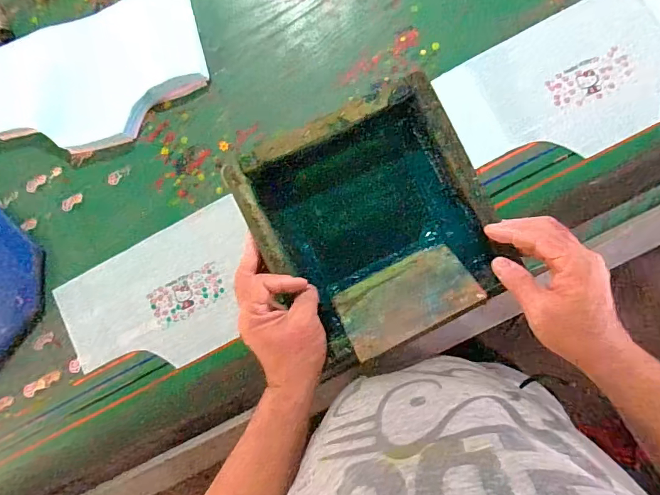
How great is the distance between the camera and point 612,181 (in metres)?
0.50

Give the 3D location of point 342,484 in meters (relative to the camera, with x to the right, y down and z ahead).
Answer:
(0.010, 0.189, 0.340)

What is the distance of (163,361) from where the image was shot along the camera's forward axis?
0.55 m

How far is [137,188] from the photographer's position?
0.57 metres

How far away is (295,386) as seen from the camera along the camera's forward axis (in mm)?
420

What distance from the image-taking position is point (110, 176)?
575mm

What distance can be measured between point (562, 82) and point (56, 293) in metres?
0.69

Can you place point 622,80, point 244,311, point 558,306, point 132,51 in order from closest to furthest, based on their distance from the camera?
point 558,306 < point 244,311 < point 622,80 < point 132,51

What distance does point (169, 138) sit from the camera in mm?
567

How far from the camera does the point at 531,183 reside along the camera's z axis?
506 millimetres

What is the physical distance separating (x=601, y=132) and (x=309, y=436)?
474 millimetres

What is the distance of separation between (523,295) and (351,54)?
365 mm

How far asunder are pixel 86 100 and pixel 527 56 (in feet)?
1.84

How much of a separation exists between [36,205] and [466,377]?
1.943 feet

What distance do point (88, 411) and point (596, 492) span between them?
576mm

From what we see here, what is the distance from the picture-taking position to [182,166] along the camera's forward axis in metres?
0.56

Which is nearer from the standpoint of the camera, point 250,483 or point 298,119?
point 250,483

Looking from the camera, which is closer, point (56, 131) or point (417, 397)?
point (417, 397)

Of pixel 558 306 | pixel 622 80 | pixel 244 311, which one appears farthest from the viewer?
pixel 622 80

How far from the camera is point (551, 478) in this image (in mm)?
275

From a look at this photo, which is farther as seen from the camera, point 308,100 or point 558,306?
point 308,100

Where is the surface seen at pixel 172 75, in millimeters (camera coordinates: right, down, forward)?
(-206, -225, 557)

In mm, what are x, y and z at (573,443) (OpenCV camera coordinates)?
(193, 156, 337)
